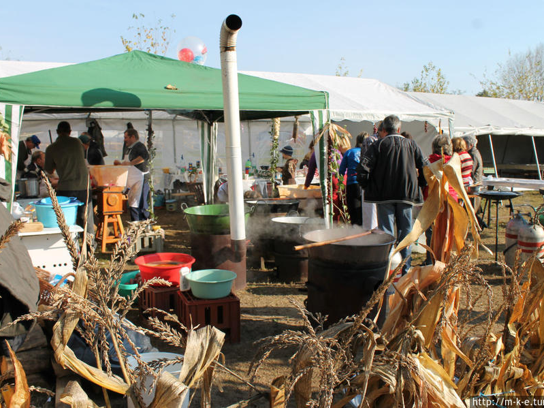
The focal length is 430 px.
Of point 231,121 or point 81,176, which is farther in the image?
point 81,176

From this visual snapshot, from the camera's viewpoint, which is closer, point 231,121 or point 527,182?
point 231,121

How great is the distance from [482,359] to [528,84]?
141ft

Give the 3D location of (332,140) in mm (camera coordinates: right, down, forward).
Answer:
(869, -908, 6179)

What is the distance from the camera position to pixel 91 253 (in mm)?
1163

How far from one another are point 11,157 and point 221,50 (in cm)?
260

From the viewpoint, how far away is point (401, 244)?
1.68 m

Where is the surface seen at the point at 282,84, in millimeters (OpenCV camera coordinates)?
(162, -1776, 6393)

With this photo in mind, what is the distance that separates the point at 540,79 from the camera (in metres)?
37.4

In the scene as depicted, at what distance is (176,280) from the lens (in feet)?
14.3

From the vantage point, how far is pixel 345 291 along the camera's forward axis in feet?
11.8

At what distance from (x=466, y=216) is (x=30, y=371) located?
9.47ft

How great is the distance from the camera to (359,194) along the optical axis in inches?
275

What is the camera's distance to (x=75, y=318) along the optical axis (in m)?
1.11

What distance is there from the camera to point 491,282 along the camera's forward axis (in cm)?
568

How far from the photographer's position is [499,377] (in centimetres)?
168

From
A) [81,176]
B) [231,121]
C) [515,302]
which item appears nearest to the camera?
[515,302]

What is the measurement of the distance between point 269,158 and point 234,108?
12194 millimetres

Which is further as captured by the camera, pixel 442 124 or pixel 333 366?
pixel 442 124

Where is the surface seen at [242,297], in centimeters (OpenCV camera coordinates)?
(-36, 113, 518)

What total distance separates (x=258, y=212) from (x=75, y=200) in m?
2.52

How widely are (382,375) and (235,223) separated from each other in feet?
12.6

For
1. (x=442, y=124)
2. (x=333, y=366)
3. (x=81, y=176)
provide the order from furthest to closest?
(x=442, y=124), (x=81, y=176), (x=333, y=366)
